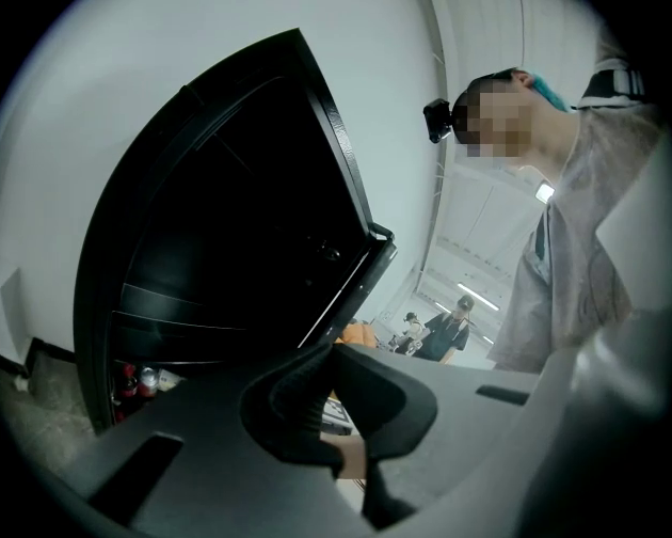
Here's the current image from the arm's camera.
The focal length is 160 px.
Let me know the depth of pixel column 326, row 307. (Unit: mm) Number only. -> 356
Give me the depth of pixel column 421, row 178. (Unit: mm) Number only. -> 1391
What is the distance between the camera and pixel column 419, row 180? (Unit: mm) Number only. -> 1375
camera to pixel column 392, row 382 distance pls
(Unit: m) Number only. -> 0.061
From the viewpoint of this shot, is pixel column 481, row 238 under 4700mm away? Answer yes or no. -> yes
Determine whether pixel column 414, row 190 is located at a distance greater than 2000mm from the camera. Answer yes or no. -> no
